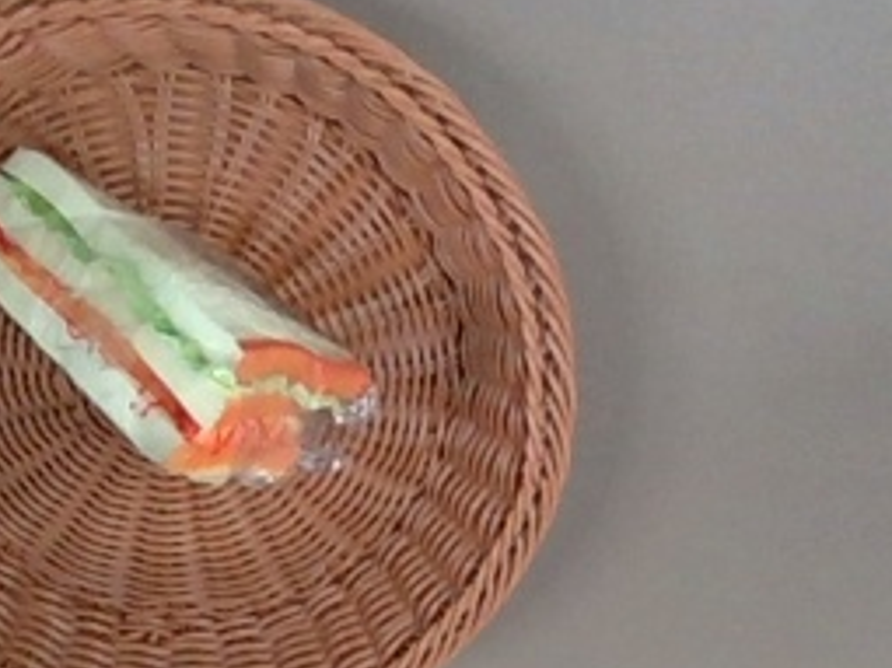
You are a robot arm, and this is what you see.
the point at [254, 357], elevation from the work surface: 11.9 centimetres
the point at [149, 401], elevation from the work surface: 12.1 centimetres
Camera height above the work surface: 49.5 centimetres
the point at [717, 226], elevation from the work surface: 0.0 centimetres
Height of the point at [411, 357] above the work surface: 1.6 centimetres
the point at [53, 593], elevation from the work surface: 1.7 centimetres
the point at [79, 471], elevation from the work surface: 1.6 centimetres
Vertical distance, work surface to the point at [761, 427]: 0.0 centimetres
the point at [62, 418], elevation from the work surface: 1.6 centimetres
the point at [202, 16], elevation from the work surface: 5.4 centimetres
